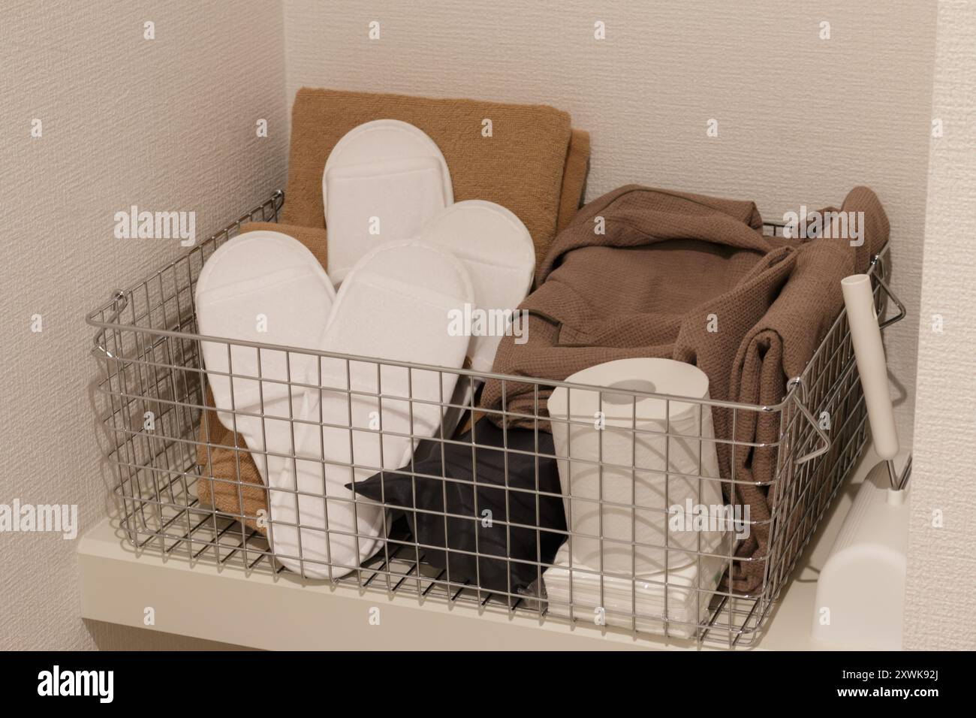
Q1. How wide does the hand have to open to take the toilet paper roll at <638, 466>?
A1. Approximately 11.7 cm.

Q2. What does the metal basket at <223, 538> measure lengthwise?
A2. Approximately 43.8 cm.

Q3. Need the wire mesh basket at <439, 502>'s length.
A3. Approximately 41.5 cm.

